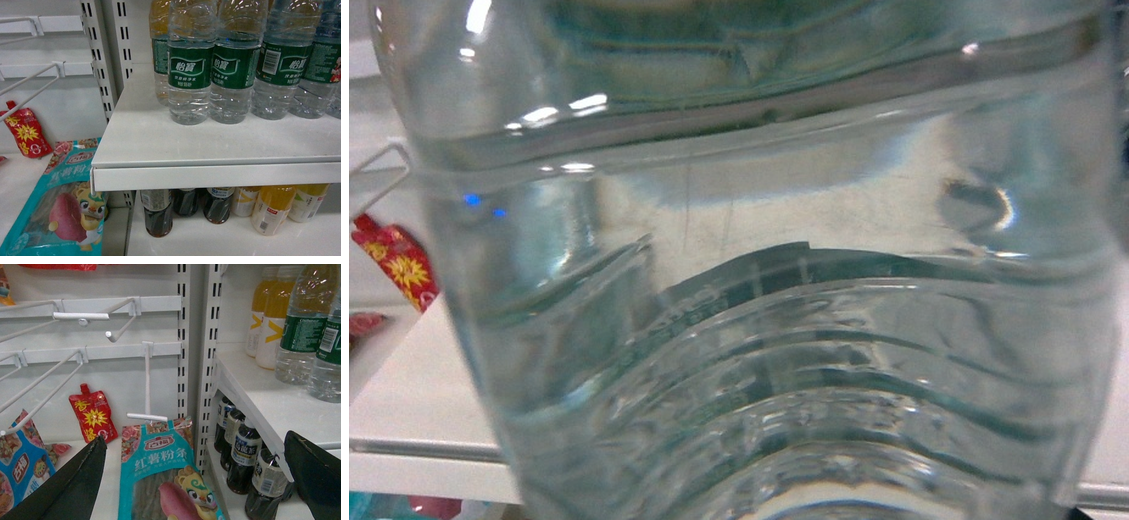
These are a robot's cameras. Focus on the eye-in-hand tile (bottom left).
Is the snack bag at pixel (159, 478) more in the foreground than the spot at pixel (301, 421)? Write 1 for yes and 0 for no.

0

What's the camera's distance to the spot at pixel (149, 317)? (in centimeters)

~48.9 centimeters.

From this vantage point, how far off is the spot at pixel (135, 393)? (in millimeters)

~576 millimeters.

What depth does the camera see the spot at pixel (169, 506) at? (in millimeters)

~384 millimeters.

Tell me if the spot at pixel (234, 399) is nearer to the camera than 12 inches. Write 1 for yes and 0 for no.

0

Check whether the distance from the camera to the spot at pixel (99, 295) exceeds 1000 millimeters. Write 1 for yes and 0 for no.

0

